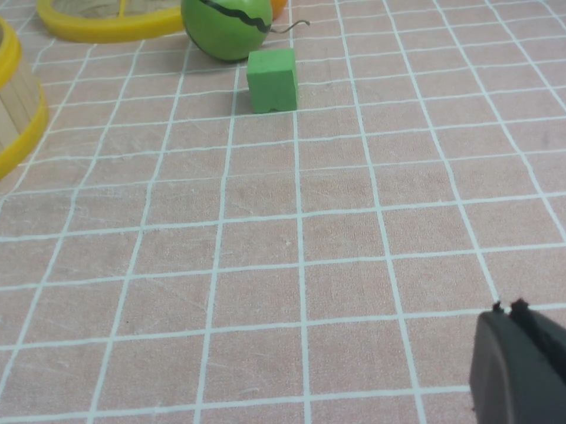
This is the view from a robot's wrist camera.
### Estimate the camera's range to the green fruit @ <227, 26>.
17.4 inches

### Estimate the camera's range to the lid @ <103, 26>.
21.0 inches

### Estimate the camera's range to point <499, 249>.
11.6 inches

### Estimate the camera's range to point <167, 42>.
20.8 inches

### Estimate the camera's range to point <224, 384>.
9.9 inches

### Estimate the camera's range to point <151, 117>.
17.0 inches

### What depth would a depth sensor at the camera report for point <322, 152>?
14.8 inches

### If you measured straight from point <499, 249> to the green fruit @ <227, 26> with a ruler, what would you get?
11.1 inches

